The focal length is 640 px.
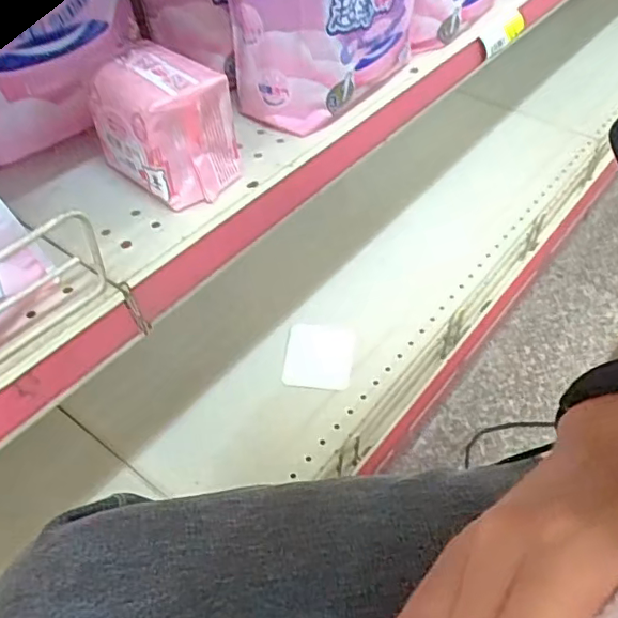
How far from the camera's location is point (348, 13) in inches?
16.66

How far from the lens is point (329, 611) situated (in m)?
0.311

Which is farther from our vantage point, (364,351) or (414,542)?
(364,351)

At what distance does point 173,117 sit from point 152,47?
0.227 feet

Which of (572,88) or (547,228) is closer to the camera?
(547,228)

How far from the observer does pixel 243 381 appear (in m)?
0.713

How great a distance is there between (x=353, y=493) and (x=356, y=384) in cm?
35.6

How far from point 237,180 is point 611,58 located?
1.113m

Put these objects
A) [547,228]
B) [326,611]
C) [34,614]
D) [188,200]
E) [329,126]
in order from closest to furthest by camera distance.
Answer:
[34,614] < [326,611] < [188,200] < [329,126] < [547,228]

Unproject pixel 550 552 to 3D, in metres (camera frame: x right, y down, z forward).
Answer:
(0.065, 0.065, 0.171)

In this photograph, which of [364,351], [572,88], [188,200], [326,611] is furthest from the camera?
[572,88]

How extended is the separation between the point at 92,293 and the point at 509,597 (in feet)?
0.916

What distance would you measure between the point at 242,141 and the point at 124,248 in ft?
0.440

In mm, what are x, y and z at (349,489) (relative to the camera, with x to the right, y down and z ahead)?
(23, 103, 364)

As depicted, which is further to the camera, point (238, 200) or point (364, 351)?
point (364, 351)

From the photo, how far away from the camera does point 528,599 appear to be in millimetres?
165

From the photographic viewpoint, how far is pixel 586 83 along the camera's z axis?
1.165 meters

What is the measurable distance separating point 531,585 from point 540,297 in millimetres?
944

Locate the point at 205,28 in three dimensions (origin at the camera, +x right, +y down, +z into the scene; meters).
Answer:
(-0.075, -0.205, 0.465)

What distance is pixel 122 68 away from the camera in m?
0.390

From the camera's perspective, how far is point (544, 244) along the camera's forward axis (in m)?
0.872

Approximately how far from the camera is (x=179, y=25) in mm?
471

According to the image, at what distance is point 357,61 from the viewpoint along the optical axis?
45.8cm
